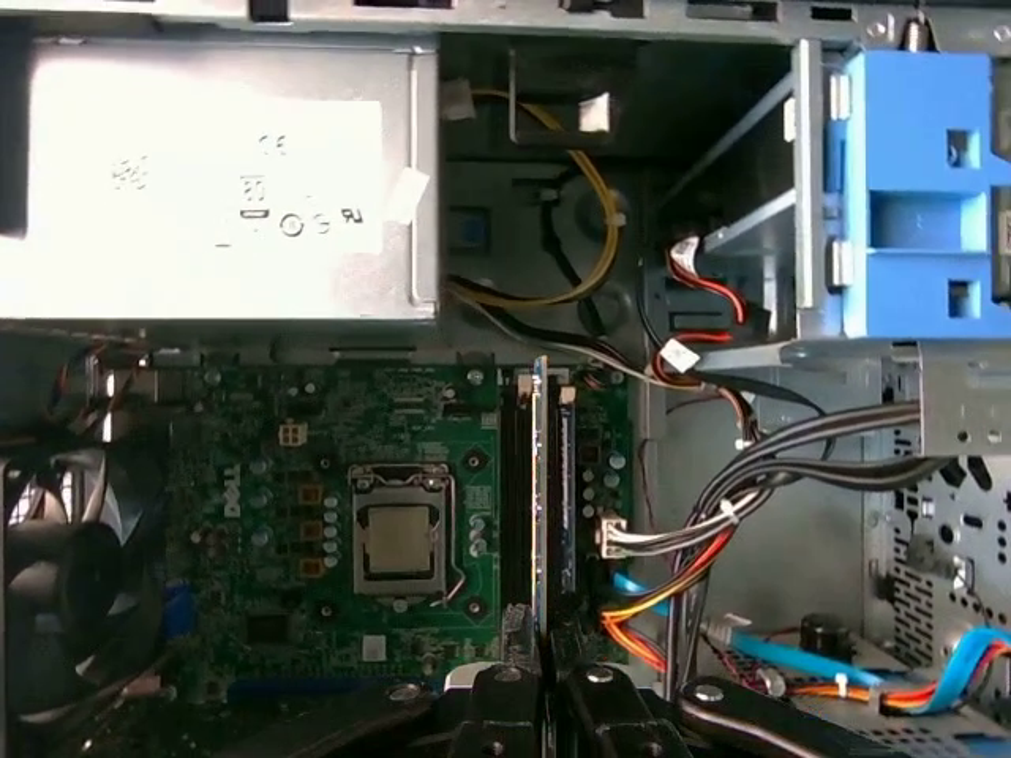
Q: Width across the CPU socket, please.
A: 1.8 in
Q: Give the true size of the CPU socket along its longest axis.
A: 2.6 in
